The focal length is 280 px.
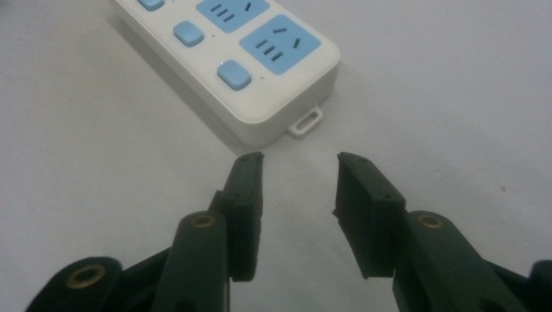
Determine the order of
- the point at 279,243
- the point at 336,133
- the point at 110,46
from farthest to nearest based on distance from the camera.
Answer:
the point at 110,46 > the point at 336,133 > the point at 279,243

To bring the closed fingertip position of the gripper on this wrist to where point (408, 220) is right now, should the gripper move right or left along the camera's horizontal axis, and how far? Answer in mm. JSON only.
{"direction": "right", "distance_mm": 24}

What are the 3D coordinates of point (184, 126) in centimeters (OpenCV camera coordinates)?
(-5.5, -1.8, 17.1)

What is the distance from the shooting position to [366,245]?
0.247ft

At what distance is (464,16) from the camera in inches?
7.90

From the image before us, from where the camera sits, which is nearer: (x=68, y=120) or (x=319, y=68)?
(x=319, y=68)

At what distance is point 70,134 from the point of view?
17.1 cm

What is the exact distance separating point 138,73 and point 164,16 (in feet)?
0.141

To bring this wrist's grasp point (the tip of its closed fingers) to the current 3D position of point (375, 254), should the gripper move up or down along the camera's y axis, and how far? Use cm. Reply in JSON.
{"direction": "down", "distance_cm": 1.9}

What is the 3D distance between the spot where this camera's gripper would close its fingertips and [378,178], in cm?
3.7

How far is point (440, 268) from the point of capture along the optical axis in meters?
0.054

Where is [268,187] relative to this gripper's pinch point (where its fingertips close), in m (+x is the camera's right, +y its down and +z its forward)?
(-0.012, 0.011, 0.041)

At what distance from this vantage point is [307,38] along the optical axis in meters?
0.158

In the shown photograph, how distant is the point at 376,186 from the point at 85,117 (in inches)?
7.07

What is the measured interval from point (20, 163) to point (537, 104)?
308 mm

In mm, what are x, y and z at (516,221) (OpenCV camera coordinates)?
(122, 33, 142)

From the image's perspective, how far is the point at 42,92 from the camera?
185mm

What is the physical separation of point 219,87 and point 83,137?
0.093 m

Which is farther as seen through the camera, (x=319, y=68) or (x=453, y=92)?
(x=453, y=92)

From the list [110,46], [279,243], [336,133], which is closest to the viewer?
[279,243]

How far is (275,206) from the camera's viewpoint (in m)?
0.150

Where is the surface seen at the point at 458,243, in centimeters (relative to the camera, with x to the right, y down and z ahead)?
(4.0, 1.9, 6.1)

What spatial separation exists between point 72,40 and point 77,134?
0.271ft

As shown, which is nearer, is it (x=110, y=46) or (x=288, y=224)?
(x=288, y=224)

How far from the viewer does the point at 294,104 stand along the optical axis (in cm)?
14.8

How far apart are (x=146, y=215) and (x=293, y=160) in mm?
84

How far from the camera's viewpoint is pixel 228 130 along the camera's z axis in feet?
0.555
